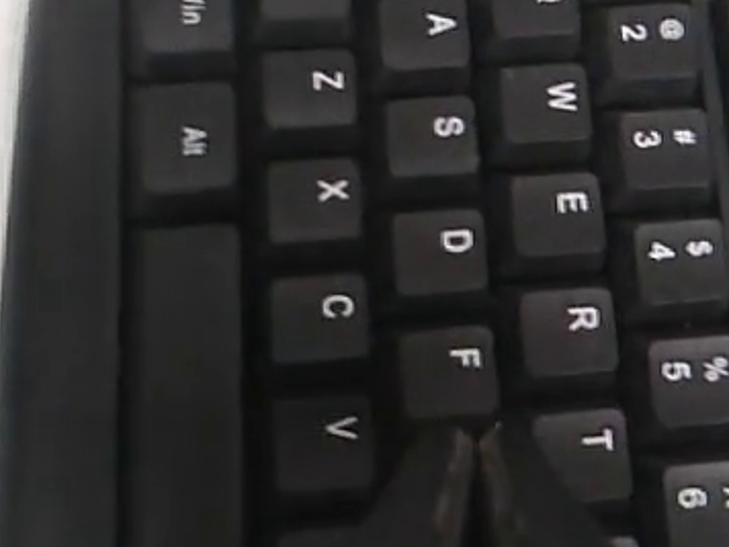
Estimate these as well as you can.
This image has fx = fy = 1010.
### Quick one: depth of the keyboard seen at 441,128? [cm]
16.5 centimetres

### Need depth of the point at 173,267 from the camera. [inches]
6.4 inches

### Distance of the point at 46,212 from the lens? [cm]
16.9 centimetres

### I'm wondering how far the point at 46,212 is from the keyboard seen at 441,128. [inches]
2.6 inches

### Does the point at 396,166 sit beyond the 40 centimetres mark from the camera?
no

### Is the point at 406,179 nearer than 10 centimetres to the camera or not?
no

